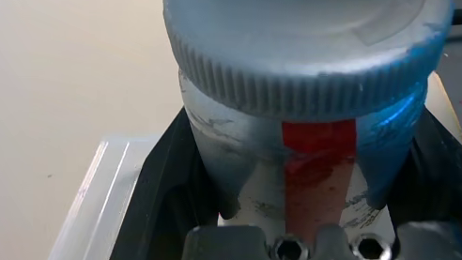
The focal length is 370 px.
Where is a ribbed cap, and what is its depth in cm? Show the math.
Pixel: (300, 21)
Edges: (167, 27), (451, 15)
Apparent span = √((451 - 167)² + (27 - 15)²) = 284 px
Physical span ≈ 5.0 cm
Distance = focal length · physical span / apparent span = 370 · 5.0 / 284 = 6.5 cm
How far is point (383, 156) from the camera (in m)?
0.078
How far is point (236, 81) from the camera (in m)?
0.063
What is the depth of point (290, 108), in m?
0.064
